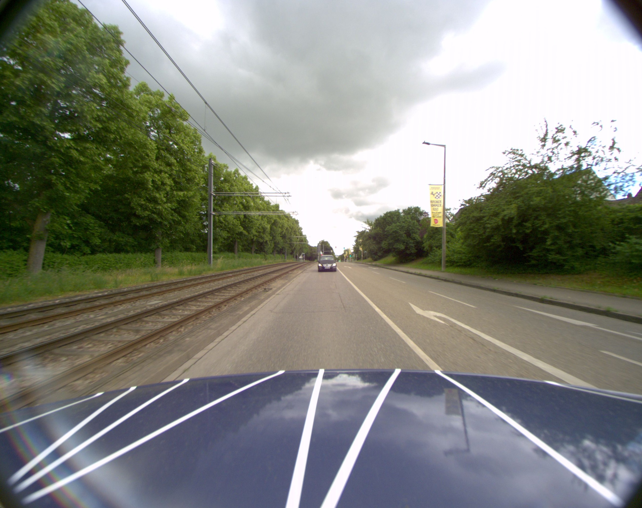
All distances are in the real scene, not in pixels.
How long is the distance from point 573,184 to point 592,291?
14.8 feet

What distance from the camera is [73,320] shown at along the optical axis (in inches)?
246

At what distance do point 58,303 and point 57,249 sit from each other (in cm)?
802

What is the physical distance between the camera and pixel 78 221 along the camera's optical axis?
13.8m

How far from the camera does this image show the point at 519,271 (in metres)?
13.2

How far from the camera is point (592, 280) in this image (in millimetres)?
9637

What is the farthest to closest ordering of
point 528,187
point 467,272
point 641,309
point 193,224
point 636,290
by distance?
1. point 193,224
2. point 467,272
3. point 528,187
4. point 636,290
5. point 641,309

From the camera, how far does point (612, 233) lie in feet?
36.3

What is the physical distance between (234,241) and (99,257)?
831 inches

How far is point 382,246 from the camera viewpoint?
3317cm

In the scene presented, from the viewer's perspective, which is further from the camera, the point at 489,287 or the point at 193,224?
the point at 193,224

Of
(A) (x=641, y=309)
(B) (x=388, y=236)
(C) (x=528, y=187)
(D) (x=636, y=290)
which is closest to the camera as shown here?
(A) (x=641, y=309)

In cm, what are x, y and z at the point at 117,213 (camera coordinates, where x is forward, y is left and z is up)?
(1560, 1415, 299)

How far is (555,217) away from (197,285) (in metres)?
19.2

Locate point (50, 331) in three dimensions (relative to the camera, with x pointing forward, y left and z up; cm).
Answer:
(541, 653, -179)

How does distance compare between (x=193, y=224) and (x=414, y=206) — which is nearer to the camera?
(x=193, y=224)

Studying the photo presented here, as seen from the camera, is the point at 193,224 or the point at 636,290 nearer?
the point at 636,290

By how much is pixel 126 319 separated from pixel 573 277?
17930mm

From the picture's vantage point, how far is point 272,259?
48.2m

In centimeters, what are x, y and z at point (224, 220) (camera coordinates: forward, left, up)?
(2579, 1125, 407)

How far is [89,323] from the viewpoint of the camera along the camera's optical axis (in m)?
6.19

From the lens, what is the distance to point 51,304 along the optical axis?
7657 mm

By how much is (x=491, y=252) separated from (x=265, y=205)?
34268 millimetres
